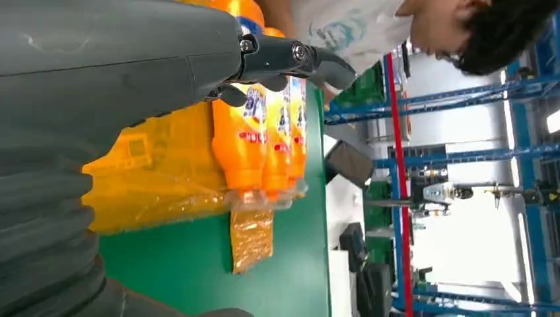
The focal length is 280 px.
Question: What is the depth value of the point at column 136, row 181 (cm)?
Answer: Approximately 30.3 cm.

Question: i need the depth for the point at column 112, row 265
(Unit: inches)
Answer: I'd say 10.9 in.

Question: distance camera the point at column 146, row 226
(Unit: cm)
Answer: 31.5 cm, roughly.

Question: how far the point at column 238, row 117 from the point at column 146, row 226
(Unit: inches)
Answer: ~6.7 in

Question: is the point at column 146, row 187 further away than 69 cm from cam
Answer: No

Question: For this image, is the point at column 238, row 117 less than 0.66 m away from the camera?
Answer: Yes

